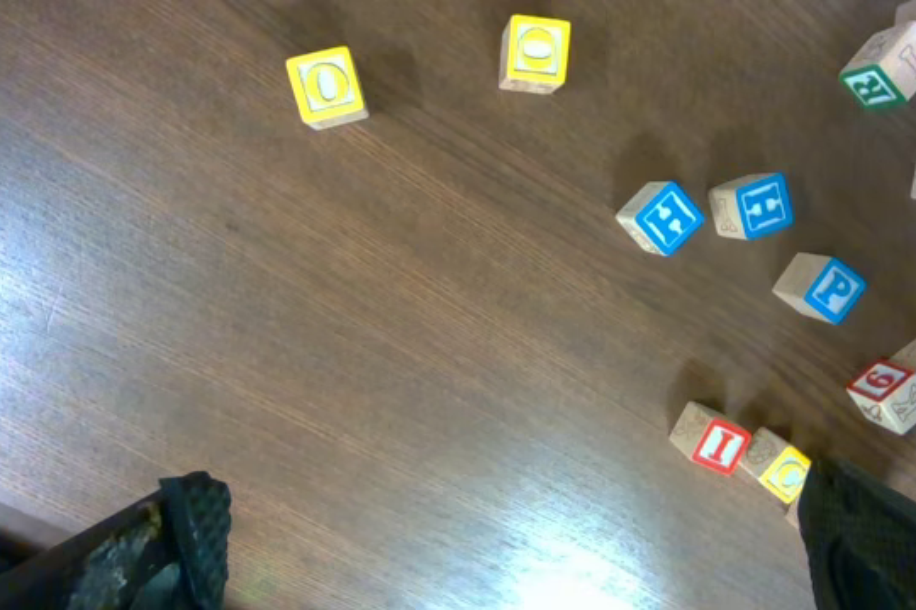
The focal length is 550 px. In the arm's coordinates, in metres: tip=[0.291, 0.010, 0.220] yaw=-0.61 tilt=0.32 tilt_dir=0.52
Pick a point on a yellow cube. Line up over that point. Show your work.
Yellow cube: pixel (324, 83)
Spot straight below the gripper: (441, 297)
Offset right in the image ~ -0.056 m
Offset up in the image ~ 0.110 m
Image right, in the arm's axes = (cos(yaw), sin(yaw)) = (cos(-0.61), sin(-0.61)) = (0.820, -0.573)
Image up, in the arm's axes = (-sin(yaw), cos(yaw)) = (0.573, 0.820)
Move = offset right * image right + offset up * image up = -0.056 * (0.820, -0.573) + 0.110 * (0.573, 0.820) = (0.017, 0.122) m
Goal = tip + move = (0.291, 0.010) + (0.017, 0.122) = (0.308, 0.132) m
Length of the move = sqrt(0.017**2 + 0.122**2) = 0.123 m
Lined up already (within 0.02 m)? 0.123 >= 0.02, so no
